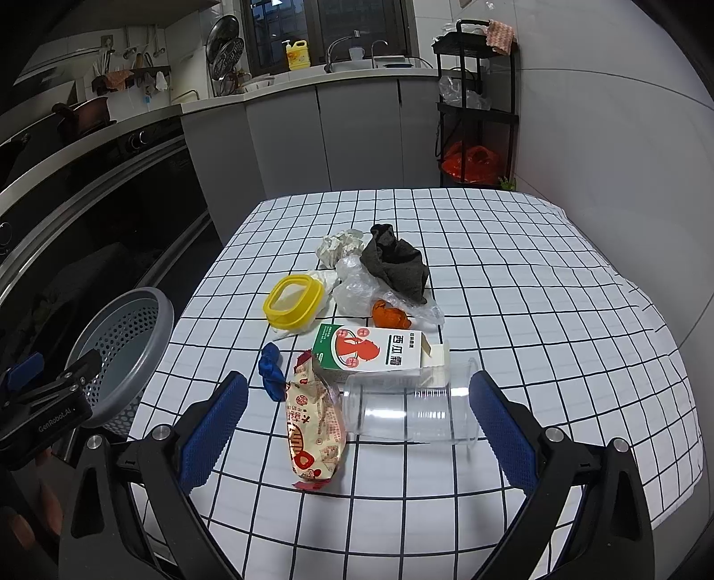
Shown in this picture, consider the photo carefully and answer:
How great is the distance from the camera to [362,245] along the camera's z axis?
366mm

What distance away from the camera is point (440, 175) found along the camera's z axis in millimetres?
1159

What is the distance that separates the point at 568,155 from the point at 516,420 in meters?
0.729

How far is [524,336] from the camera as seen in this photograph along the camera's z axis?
0.259m

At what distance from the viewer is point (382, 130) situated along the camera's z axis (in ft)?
3.415

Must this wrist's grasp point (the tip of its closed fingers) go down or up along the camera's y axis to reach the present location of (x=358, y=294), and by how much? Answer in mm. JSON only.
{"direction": "up", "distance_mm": 47}

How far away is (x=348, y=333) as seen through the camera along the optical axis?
0.255 m

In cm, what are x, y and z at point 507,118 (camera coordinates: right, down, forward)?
(49.0, -61.2, 64.5)

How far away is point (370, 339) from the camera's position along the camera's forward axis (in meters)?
0.249

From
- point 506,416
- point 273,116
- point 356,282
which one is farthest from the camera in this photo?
point 273,116

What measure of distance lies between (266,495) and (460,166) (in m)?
1.021

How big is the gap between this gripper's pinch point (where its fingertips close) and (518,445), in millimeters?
80

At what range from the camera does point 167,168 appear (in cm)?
58.9

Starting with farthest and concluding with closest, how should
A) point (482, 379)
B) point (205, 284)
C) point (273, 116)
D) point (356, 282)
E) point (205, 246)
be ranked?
1. point (273, 116)
2. point (205, 246)
3. point (205, 284)
4. point (356, 282)
5. point (482, 379)

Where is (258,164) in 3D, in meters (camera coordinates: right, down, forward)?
(-0.497, -0.696, 1.176)

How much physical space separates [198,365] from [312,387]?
165 millimetres

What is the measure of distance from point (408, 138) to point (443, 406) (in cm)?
118.9

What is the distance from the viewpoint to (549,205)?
1.597 feet

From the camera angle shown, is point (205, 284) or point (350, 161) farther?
point (350, 161)

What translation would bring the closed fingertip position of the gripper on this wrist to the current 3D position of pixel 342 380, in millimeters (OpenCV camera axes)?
(-15, 31, 108)

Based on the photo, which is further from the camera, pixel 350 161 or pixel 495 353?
pixel 350 161

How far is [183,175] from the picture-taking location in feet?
2.195

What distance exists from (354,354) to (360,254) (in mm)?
167

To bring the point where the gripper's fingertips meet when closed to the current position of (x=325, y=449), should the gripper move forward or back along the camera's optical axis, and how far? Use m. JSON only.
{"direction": "forward", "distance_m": 0.058}

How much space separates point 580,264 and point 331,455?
1.453ft

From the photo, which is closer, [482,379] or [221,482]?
[482,379]

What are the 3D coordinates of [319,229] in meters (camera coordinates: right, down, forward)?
(-0.069, -0.132, 0.472)
